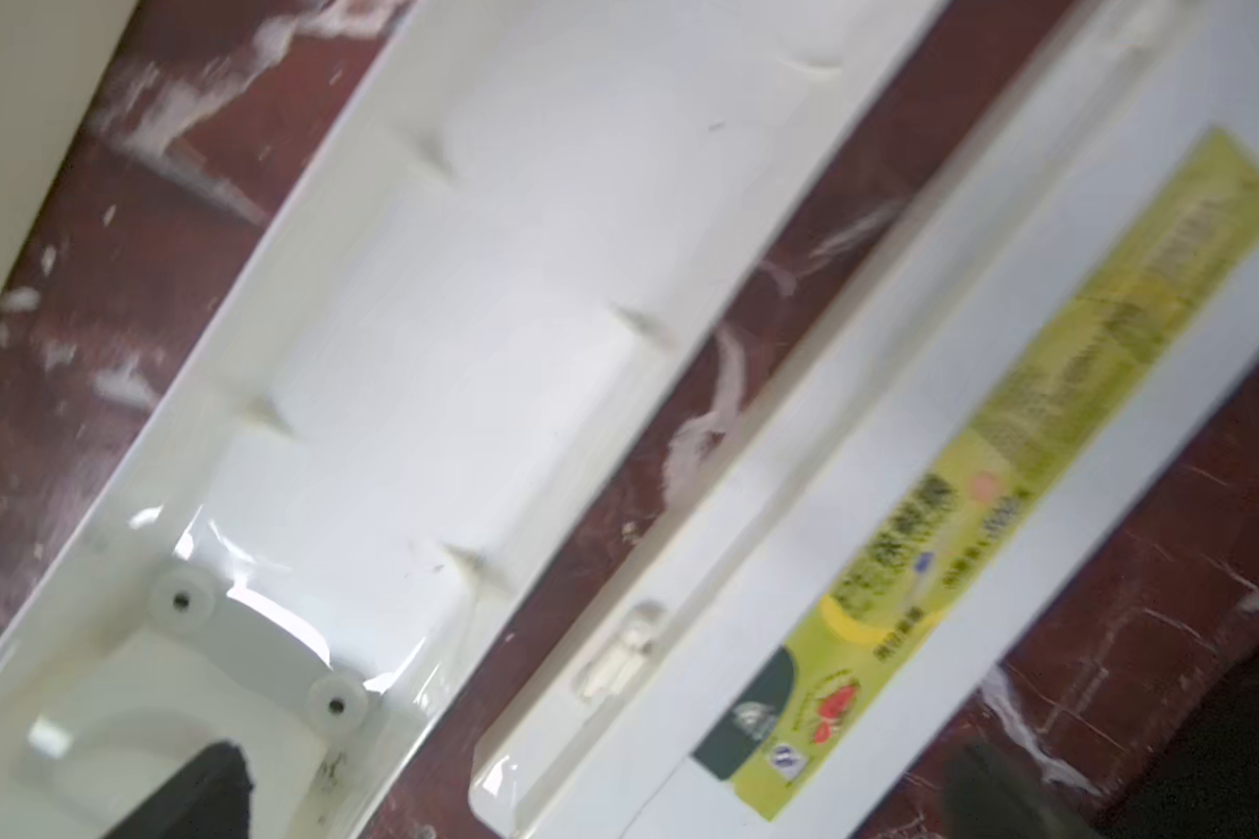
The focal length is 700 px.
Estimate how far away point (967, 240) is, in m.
0.20
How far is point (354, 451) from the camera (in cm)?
21.4
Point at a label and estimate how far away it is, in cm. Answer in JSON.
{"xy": [1216, 210], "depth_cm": 18.7}
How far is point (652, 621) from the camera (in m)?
0.20
